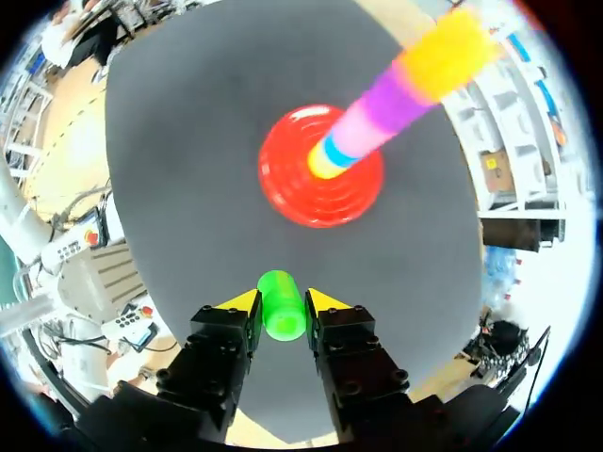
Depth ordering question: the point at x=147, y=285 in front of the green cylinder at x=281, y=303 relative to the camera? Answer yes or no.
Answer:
no
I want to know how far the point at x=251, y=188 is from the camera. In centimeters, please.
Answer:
About 26.5 centimeters.
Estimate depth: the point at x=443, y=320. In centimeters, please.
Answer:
31.4 centimeters, roughly.
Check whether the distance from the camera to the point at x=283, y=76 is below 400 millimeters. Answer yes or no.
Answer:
yes
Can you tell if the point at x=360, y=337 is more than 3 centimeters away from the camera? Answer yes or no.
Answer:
yes
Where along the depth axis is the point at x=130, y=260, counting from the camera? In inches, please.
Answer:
16.7 inches.
